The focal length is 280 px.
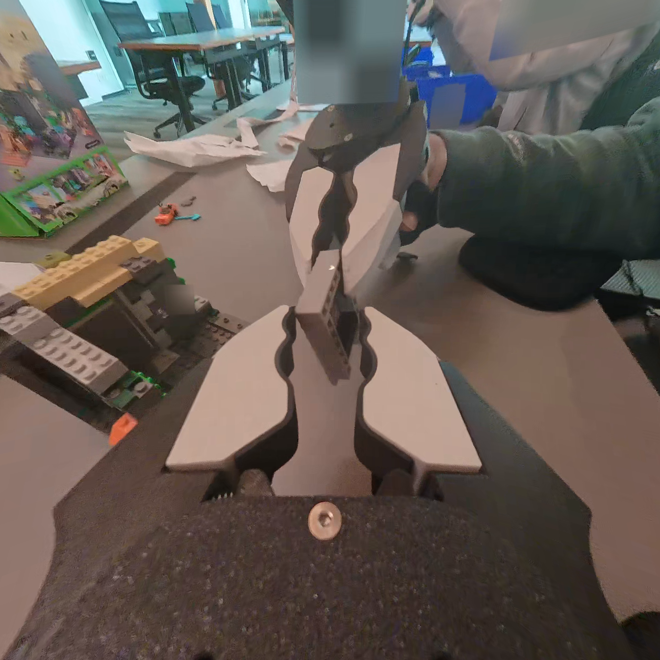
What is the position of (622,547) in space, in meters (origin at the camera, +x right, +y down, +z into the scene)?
(0.158, 0.117, 0.150)

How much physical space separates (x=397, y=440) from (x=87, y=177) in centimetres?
58.1

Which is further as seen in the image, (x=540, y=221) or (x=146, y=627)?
(x=540, y=221)

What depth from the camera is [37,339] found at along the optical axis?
14.4cm

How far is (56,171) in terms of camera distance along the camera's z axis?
38.0cm

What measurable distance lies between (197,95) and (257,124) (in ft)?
16.226

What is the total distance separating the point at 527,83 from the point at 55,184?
0.959 metres

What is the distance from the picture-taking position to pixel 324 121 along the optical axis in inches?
7.61

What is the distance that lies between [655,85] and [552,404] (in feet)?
3.021

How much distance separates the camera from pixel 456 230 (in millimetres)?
368

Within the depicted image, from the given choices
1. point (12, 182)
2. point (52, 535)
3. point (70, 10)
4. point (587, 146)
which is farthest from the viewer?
point (70, 10)

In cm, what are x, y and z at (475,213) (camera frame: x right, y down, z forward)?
(13.5, -10.8, 25.7)

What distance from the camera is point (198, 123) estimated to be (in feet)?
10.040

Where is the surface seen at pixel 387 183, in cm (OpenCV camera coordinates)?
(3.2, -8.1, 15.2)

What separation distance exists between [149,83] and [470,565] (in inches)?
154.56

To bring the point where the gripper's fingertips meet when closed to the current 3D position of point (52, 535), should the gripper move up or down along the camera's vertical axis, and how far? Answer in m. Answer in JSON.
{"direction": "down", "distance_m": 0.127}

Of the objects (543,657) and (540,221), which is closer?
(543,657)

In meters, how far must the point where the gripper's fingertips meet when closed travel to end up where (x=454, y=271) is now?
0.225

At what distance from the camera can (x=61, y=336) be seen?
5.68 inches

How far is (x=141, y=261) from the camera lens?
0.607 ft

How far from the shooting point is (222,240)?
14.33 inches

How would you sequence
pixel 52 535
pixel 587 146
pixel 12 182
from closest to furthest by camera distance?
pixel 52 535, pixel 587 146, pixel 12 182

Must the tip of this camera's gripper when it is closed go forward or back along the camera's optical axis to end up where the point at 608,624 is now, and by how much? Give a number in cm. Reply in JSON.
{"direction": "back", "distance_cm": 10.2}

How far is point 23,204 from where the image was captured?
0.345m

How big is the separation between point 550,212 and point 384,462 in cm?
29.2

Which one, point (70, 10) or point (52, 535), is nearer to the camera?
point (52, 535)

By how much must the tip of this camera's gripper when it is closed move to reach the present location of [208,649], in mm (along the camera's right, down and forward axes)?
(-15, 51, -107)
